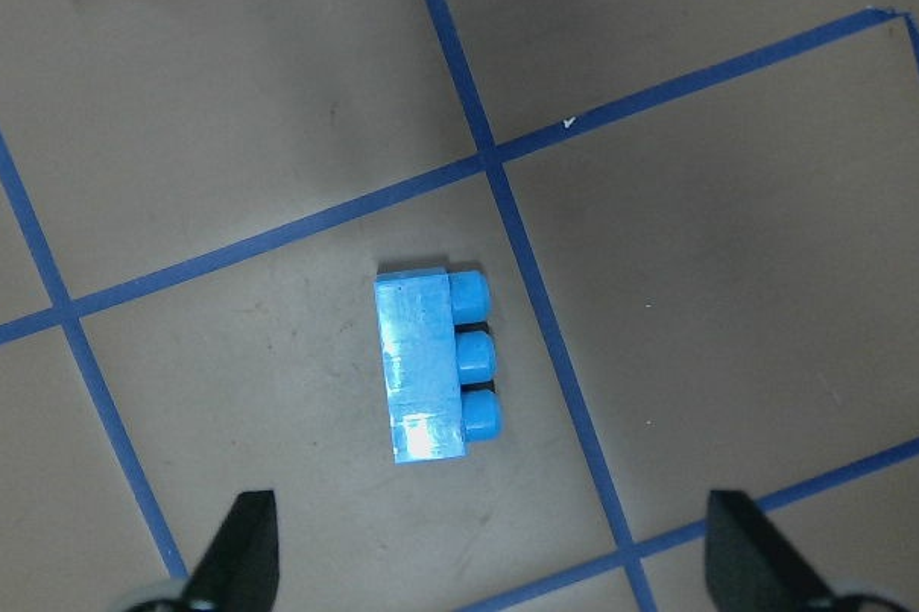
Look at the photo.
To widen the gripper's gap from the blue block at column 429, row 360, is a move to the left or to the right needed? Right
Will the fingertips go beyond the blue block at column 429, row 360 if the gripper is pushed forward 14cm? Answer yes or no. No
